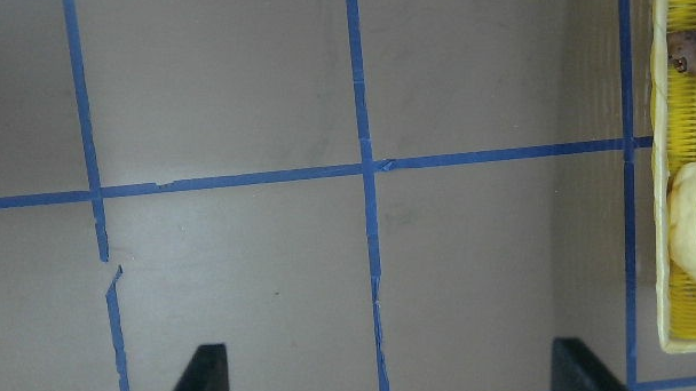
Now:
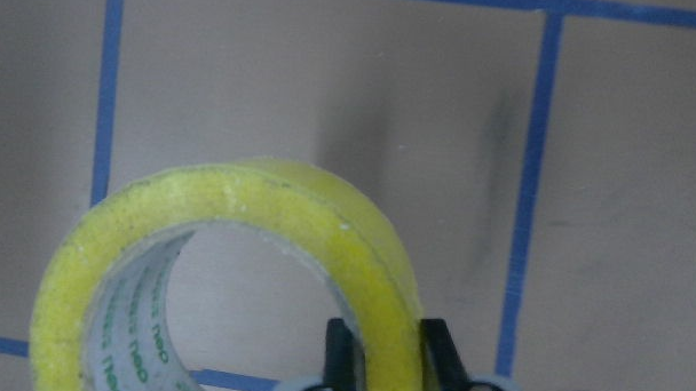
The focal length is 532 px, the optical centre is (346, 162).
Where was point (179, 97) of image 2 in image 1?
[118, 1]
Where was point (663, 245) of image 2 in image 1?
[442, 28]
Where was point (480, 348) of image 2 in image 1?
[348, 121]
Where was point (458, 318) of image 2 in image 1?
[330, 105]
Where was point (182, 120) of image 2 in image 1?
[124, 16]
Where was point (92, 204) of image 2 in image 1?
[77, 86]
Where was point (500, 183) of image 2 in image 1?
[335, 12]
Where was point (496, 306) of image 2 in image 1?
[352, 92]
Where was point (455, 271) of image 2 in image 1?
[321, 75]
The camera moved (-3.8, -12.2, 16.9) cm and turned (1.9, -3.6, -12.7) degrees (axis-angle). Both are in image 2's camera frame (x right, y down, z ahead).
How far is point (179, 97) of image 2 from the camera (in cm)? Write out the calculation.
Same point in image 1: (118, 1)
Lens distortion: small
With the camera's turn undone = (118, 1) rotated by (-1.9, 3.6, 12.7) degrees = (196, -18)
Parallax in y = -18 − 97 = -115 px
Pixels from centre = -18 − 162 = -180 px
Depth = (focal length × move down − pixels from centre × move ahead) ÷ parallax = (532 × (-12.2) − (-180) × 16.9) ÷ (-115) = (-6490.4 − (-3042)) ÷ (-115) = -3448.4 ÷ (-115) = 30.0 cm
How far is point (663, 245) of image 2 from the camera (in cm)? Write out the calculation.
Same point in image 1: (442, 28)
Lens distortion: small
With the camera's turn undone = (442, 28) rotated by (-1.9, 3.6, 12.7) degrees = (501, 73)
Parallax in y = 73 − 245 = -172 px
Pixels from centre = 73 − 162 = -89 px
Depth = (focal length × move down − pixels from centre × move ahead) ÷ parallax = (532 × (-12.2) − (-89) × 16.9) ÷ (-172) = (-6490.4 − (-1504.1)) ÷ (-172) = -4986.3 ÷ (-172) = 29.0 cm
